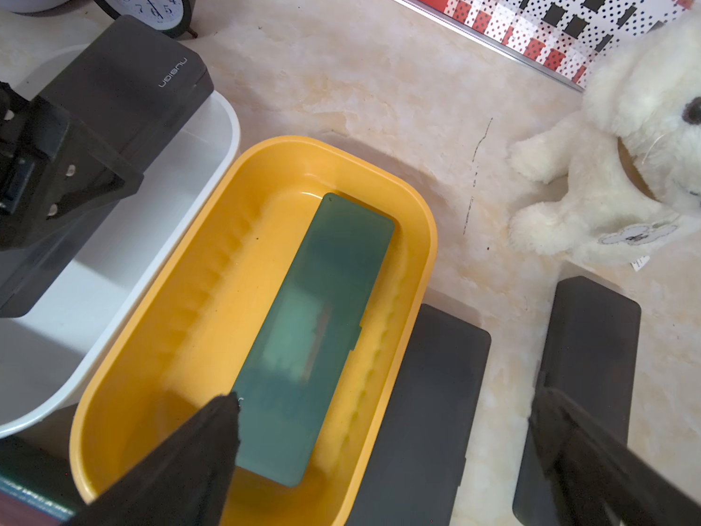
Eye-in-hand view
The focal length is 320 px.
Looking at the green case at pixel column 287, row 380 and the yellow bin at pixel column 178, row 354, the one lying closer to the gripper's fingertips is the green case.
Horizontally in the image, the green case at pixel column 287, row 380 is, relative to the plush dog at pixel column 695, row 141, to the left.
Vertical direction in the photo, the green case at pixel column 287, row 380 to the plush dog at pixel column 695, row 141: up.
